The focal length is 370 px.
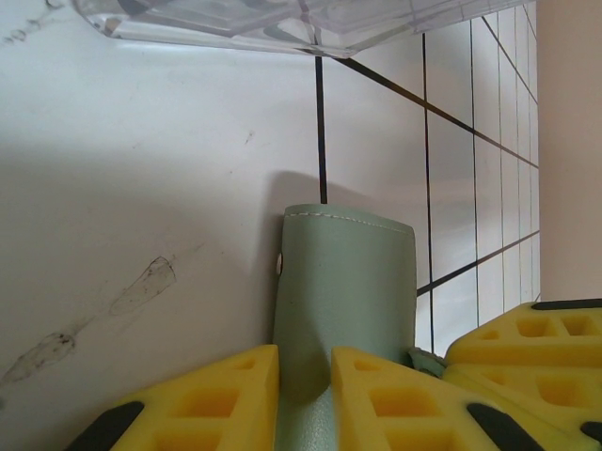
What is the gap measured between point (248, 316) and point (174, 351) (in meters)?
0.02

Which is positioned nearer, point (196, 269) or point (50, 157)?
point (50, 157)

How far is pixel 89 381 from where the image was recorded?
69 millimetres

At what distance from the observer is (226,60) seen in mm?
94

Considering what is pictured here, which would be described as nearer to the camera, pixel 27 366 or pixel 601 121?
pixel 27 366

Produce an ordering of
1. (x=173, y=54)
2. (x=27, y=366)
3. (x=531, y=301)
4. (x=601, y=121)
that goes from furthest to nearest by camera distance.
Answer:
(x=601, y=121), (x=531, y=301), (x=173, y=54), (x=27, y=366)

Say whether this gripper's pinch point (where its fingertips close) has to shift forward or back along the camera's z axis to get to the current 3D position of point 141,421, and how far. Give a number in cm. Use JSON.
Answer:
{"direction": "back", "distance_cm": 3.5}

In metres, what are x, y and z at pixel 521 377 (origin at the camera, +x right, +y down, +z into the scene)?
(0.060, 0.040, 0.099)

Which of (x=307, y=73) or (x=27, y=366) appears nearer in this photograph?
(x=27, y=366)

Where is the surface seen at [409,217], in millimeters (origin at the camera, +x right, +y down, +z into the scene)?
(55, -5, 184)

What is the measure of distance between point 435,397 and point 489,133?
312 millimetres

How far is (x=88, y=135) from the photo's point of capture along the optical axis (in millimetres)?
69

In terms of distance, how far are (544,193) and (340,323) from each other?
26.23 inches

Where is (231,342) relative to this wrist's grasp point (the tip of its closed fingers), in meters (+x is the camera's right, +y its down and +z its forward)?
(-0.019, -0.005, 0.002)

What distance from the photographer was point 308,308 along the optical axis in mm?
97

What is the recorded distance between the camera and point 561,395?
9.6 centimetres

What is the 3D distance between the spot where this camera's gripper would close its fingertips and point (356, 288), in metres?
0.03

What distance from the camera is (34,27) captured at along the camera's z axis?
0.06 metres

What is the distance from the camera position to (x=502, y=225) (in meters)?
0.36

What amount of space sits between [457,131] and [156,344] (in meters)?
0.23

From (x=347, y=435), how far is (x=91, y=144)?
0.234 ft

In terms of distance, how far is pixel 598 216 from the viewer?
58.3cm

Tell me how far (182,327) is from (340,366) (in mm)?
36

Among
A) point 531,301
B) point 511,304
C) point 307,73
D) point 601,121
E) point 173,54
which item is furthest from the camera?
point 601,121

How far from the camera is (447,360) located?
0.12 metres

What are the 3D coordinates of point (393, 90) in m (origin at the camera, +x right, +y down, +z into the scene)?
(0.043, -0.063, 0.171)

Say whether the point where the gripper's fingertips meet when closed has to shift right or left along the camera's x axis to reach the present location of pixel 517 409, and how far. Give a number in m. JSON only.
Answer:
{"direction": "right", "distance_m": 0.052}
